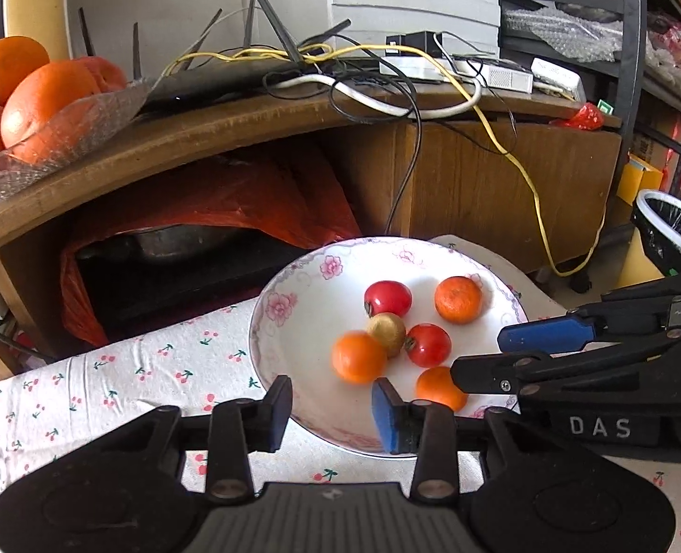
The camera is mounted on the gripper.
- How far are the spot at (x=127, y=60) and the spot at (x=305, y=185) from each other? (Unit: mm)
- Roughly 364mm
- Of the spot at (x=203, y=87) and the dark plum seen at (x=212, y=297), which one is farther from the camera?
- Dark plum not found
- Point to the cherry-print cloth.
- (x=117, y=381)
